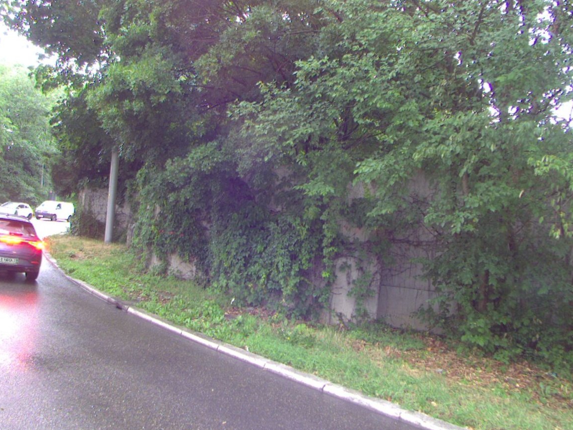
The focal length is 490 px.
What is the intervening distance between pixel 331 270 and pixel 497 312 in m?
2.98

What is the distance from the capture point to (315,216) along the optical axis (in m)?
8.16

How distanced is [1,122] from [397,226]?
188 ft

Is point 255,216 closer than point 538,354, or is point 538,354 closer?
point 538,354

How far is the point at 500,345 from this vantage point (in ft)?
25.4

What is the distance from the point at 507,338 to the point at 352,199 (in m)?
3.45

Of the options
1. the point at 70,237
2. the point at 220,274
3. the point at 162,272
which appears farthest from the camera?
the point at 70,237

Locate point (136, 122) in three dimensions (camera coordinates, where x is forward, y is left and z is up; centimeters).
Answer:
(1007, 314, 185)

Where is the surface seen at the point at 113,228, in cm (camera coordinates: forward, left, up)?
(2170, 790, -58)

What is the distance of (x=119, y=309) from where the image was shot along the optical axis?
964cm

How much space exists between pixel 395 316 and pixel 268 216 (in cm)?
328

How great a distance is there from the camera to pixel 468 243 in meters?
8.27

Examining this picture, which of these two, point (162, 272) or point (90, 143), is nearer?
point (162, 272)

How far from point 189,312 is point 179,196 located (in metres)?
2.23

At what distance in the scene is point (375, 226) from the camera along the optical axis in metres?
8.25

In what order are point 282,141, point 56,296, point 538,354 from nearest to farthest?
point 282,141
point 538,354
point 56,296

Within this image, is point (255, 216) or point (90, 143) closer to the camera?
point (255, 216)

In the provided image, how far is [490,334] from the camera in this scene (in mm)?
7764

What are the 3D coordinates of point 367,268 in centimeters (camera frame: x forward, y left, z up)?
(954, -153, -99)

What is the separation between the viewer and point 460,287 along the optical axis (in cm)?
849

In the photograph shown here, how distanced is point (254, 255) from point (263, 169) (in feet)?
8.13

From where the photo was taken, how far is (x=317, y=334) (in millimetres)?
8012

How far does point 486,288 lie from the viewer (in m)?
8.49
